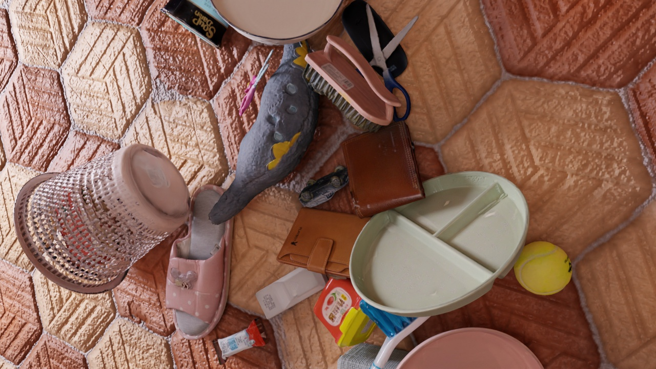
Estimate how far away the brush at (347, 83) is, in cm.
65.1
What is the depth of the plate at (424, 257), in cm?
57.5
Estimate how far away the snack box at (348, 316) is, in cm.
68.1
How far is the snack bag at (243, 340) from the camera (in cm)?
78.9
